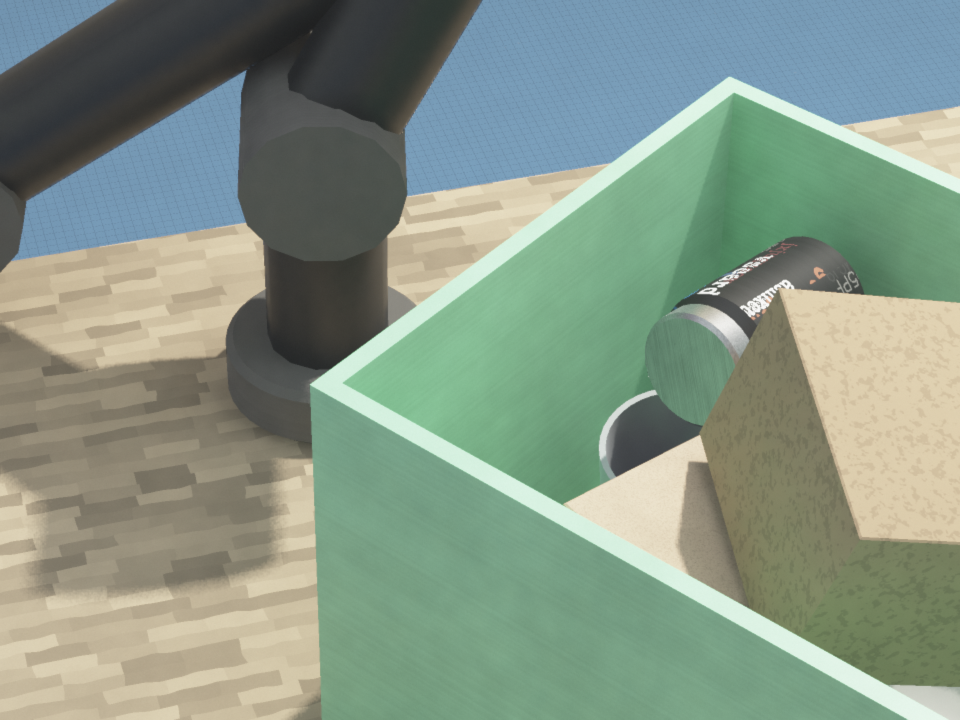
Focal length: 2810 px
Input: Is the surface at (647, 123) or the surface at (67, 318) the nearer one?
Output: surface at (67, 318)
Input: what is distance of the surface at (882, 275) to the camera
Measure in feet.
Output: 4.4
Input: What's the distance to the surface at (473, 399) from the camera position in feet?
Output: 4.1
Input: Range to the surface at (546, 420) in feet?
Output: 4.4
